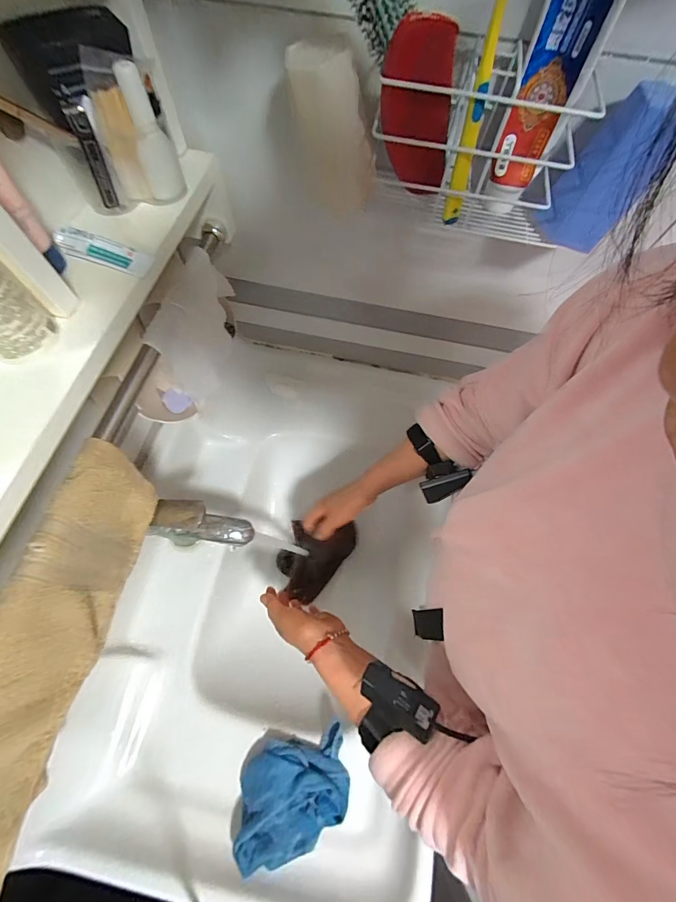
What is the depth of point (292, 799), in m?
0.418
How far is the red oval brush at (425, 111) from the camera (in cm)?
27.3
